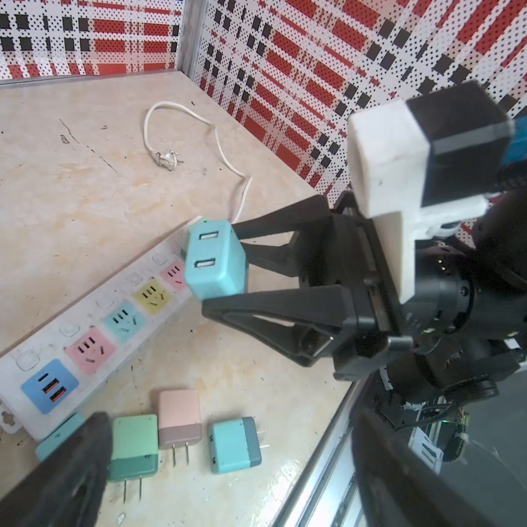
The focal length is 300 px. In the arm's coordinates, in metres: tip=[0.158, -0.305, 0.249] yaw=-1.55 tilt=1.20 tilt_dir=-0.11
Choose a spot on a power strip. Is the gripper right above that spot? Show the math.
Power strip: at (73, 327)
Going straight down, the gripper lands at: (147, 496)
Offset right in the image ~ -0.097 m
Offset up in the image ~ 0.123 m
Image right, in the arm's axes = (cos(yaw), sin(yaw)) = (cos(-1.55), sin(-1.55)) = (0.021, -1.000)
Image up, in the arm's axes = (-sin(yaw), cos(yaw)) = (1.000, 0.021)
Move = offset right * image right + offset up * image up = -0.097 * (0.021, -1.000) + 0.123 * (1.000, 0.021) = (0.121, 0.100) m
Target = tip + move = (0.158, -0.305) + (0.121, 0.100) = (0.279, -0.205) m
Length of the move = sqrt(0.121**2 + 0.100**2) = 0.157 m
Lined up (within 0.02 m)? 0.157 >= 0.02, so no
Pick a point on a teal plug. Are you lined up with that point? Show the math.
Teal plug: at (214, 266)
Going straight down, the gripper lands at: (147, 496)
Offset right in the image ~ -0.001 m
Offset up in the image ~ 0.077 m
Image right, in the arm's axes = (cos(yaw), sin(yaw)) = (cos(-1.55), sin(-1.55)) = (0.021, -1.000)
Image up, in the arm's axes = (-sin(yaw), cos(yaw)) = (1.000, 0.021)
Move = offset right * image right + offset up * image up = -0.001 * (0.021, -1.000) + 0.077 * (1.000, 0.021) = (0.077, 0.003) m
Target = tip + move = (0.158, -0.305) + (0.077, 0.003) = (0.235, -0.302) m
Length of the move = sqrt(0.077**2 + 0.003**2) = 0.077 m
Lined up (within 0.02 m)? 0.077 >= 0.02, so no
